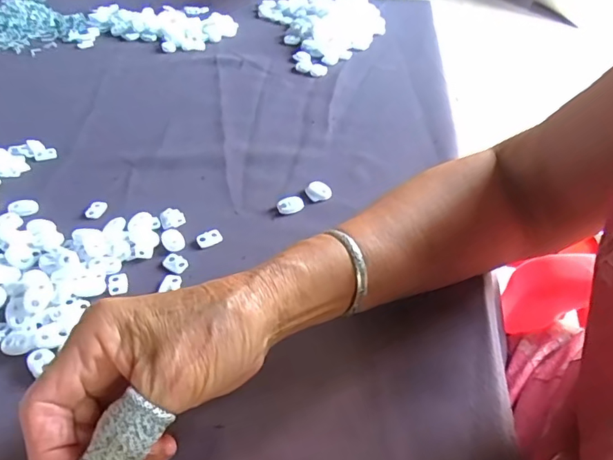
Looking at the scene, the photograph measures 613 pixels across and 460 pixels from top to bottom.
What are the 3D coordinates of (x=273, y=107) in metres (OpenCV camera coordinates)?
(-0.037, -0.136, 0.557)

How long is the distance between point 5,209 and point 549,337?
0.46 m

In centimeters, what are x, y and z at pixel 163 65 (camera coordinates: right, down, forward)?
(-17.9, -20.6, 62.8)

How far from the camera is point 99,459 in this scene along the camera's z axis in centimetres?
20.8

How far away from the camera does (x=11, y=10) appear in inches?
28.28

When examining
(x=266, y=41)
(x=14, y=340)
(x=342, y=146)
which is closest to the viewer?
(x=14, y=340)

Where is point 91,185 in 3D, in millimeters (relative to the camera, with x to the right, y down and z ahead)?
(-190, -39, 444)

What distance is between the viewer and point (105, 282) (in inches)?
14.21

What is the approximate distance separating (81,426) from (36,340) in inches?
4.29

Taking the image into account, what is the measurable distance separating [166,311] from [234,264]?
5.95 inches

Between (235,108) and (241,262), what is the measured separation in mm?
229

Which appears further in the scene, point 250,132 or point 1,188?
point 250,132

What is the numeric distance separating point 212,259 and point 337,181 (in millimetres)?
138

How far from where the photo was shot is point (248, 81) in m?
0.60

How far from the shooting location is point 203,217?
41.4 centimetres

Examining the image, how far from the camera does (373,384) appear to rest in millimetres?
294

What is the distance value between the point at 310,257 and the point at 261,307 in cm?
4.6

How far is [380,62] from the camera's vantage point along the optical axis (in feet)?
2.11

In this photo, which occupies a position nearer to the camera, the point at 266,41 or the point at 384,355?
the point at 384,355

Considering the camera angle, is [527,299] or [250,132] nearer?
[527,299]

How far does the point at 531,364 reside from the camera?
382mm

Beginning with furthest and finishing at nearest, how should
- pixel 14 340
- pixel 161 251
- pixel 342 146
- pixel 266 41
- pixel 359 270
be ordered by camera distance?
pixel 266 41 → pixel 342 146 → pixel 161 251 → pixel 14 340 → pixel 359 270

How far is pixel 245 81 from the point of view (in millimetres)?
596
